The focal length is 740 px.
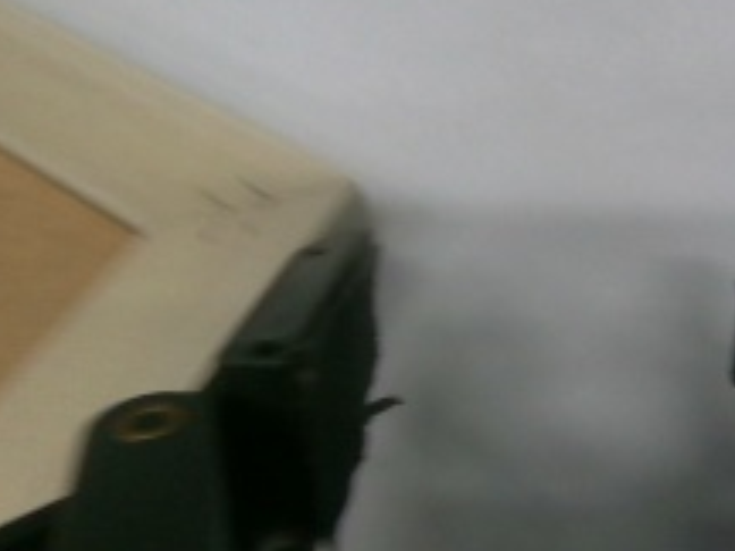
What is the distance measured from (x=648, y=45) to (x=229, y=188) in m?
0.09

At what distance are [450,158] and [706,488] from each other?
2.80 inches

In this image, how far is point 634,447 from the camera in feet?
0.35

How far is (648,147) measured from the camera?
0.425 feet

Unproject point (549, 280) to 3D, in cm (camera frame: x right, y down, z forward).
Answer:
(3.1, 0.1, 12.2)

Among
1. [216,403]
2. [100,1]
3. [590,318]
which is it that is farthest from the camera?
[100,1]

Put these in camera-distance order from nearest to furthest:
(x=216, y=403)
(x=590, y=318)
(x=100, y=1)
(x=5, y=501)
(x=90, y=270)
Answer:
(x=216, y=403), (x=5, y=501), (x=590, y=318), (x=90, y=270), (x=100, y=1)

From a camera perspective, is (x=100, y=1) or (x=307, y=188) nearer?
(x=307, y=188)

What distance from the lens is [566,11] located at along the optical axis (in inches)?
5.78

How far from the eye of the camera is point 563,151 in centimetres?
13.3

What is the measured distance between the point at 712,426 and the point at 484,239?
0.158 feet

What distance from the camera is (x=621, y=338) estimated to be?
0.12 m

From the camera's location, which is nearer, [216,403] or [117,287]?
[216,403]

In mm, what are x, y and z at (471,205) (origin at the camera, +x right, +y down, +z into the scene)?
(19, -13, 131)

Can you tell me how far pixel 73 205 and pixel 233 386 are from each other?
0.289ft

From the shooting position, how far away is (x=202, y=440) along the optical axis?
0.212 ft

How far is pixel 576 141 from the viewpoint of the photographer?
133mm

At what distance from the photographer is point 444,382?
4.63 inches

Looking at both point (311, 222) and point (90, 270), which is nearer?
point (311, 222)

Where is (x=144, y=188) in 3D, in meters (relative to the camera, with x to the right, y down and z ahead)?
(-0.039, -0.016, 0.141)

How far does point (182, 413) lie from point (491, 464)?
57 mm

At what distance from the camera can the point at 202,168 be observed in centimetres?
13.8

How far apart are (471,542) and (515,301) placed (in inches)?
1.52
